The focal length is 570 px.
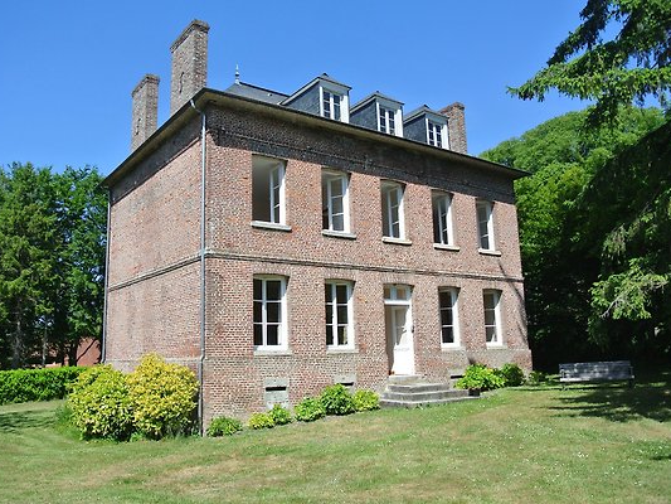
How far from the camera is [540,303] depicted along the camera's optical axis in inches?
984

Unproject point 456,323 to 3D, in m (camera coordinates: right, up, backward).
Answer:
(3.75, -2.21, -17.91)

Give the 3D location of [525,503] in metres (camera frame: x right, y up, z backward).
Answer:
(1.96, -2.60, -5.98)

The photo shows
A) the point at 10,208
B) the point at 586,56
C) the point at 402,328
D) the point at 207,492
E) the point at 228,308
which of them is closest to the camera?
the point at 207,492

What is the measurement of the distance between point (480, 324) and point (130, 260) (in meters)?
11.2

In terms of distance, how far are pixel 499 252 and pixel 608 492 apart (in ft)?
45.9

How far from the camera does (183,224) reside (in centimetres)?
1428

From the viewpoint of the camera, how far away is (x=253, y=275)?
1365 centimetres

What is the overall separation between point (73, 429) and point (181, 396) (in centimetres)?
326

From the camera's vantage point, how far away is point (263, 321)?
44.6ft

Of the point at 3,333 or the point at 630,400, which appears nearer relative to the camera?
the point at 630,400

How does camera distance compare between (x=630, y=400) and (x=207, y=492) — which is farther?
(x=630, y=400)

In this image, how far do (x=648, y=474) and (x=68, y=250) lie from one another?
98.7ft

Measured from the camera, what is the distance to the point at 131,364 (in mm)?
16527

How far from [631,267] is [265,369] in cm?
803

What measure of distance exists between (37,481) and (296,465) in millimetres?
3628

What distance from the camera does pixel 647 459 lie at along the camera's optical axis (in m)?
7.67

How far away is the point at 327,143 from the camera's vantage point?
51.3 feet

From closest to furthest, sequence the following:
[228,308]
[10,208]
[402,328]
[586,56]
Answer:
[586,56], [228,308], [402,328], [10,208]

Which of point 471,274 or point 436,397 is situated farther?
point 471,274

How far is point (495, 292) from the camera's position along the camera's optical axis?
64.1ft

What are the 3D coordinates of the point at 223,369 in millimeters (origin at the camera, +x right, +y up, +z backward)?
(-2466, -2589, -12551)

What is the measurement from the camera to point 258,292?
14.0 meters
